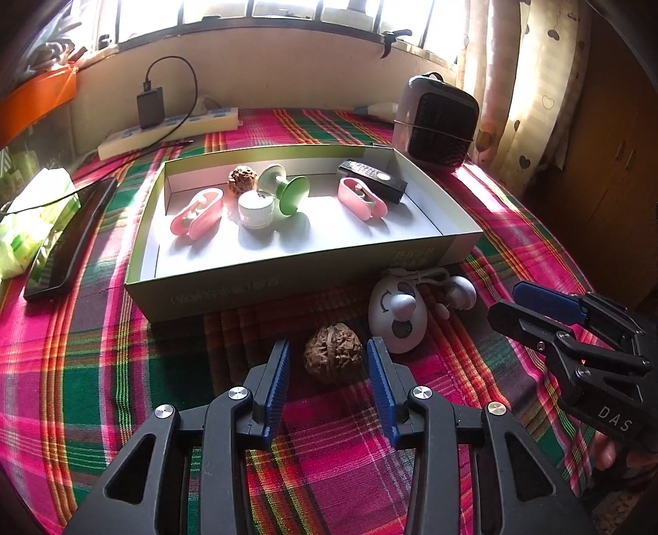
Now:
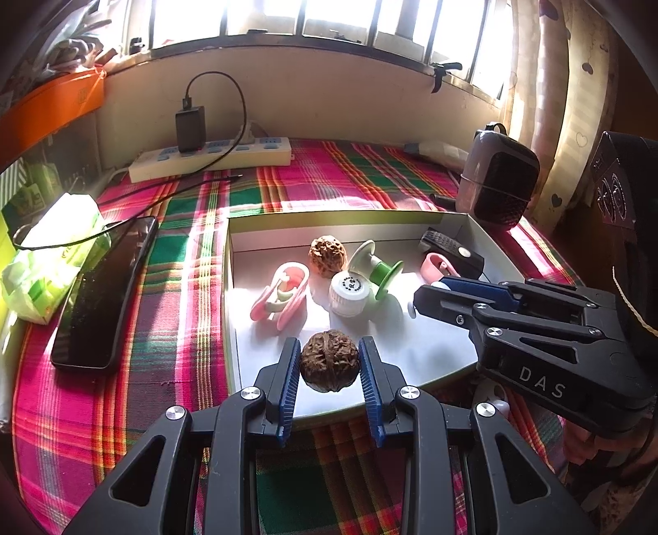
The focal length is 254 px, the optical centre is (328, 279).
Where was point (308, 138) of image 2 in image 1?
[261, 108]
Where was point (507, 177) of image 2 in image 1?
[439, 116]
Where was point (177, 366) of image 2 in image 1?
[113, 276]
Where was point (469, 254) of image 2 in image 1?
[388, 178]
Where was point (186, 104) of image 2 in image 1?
[146, 87]
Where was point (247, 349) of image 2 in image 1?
[165, 256]
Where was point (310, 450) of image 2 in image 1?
[200, 335]
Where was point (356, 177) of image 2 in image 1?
[297, 134]
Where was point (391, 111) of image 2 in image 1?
[340, 78]
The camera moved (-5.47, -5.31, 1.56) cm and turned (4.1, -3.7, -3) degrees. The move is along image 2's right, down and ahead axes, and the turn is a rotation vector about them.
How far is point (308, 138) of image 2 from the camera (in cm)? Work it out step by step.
Match in image 1: (261, 108)
Lens distortion: too large to triangulate
Depth ≈ 45.0 cm
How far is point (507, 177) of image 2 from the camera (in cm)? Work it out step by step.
Match in image 1: (439, 116)
Lens distortion: too large to triangulate
Depth ≈ 24.0 cm
